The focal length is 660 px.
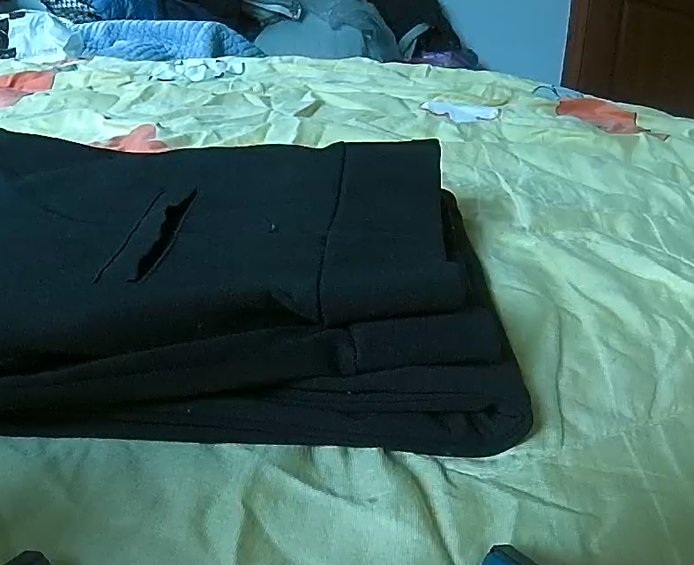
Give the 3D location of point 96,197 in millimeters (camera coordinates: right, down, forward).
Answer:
(-103, -38, 261)

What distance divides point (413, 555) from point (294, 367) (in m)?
0.058

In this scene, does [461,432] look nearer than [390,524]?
No

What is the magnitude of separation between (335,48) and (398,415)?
184.9cm

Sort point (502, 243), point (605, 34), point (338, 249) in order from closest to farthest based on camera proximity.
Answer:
point (338, 249) → point (502, 243) → point (605, 34)

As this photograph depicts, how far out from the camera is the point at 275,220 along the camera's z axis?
23.8cm

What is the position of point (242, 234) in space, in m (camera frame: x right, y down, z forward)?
(-0.036, -0.017, 0.229)

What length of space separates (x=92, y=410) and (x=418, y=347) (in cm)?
9.0

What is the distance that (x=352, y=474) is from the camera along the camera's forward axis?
16.4 centimetres

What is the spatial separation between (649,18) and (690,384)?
2.398 meters

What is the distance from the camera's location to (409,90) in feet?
1.862

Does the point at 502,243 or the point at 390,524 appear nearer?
the point at 390,524

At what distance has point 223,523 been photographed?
0.147m

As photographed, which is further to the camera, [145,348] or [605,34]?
[605,34]

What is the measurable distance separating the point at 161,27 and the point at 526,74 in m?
1.698

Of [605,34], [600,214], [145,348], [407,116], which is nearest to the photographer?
[145,348]

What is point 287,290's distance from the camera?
0.178 metres

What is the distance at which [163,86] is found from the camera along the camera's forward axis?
55.1 centimetres

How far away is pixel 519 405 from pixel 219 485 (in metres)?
0.084

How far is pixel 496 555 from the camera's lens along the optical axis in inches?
5.06

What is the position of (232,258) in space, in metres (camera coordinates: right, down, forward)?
(-0.037, -0.008, 0.213)

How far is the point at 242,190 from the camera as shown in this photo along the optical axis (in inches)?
10.17

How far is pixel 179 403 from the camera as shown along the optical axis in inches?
6.67
